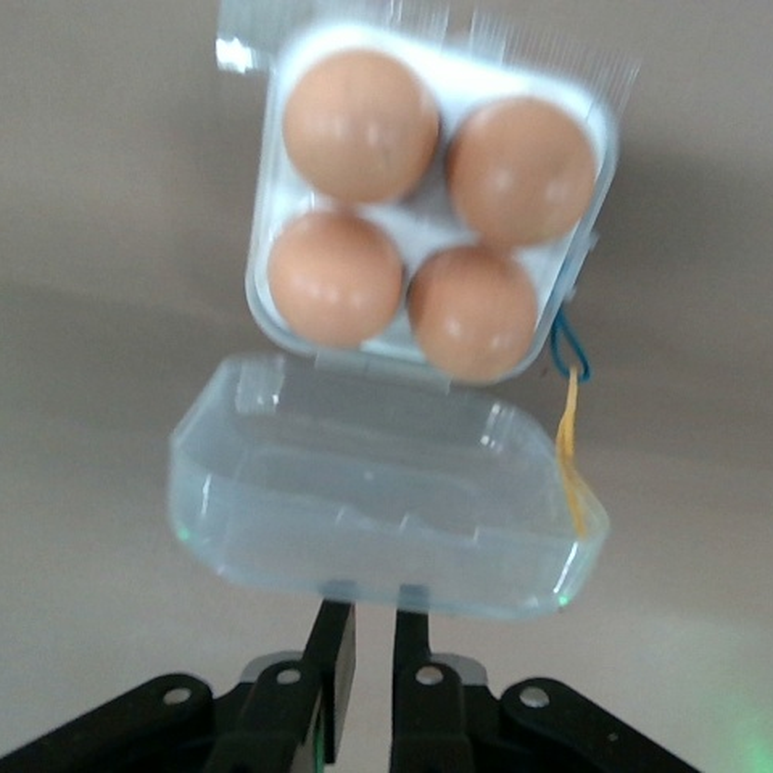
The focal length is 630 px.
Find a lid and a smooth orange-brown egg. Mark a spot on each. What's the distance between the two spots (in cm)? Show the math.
Lid: pixel (335, 483), depth ≈ 19.5 cm
Smooth orange-brown egg: pixel (335, 266), depth ≈ 17.6 cm
Offset in the image plane ≈ 6.4 cm
Depth offset = 19.5 - 17.6 = 1.9 cm
Total distance = sqrt(offset in the image plane^2 + depth offset^2) = sqrt(6.4^2 + 1.9^2) = 6.7 cm
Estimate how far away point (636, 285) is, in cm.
23.7
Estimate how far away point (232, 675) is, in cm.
37.1
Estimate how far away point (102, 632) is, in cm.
34.5
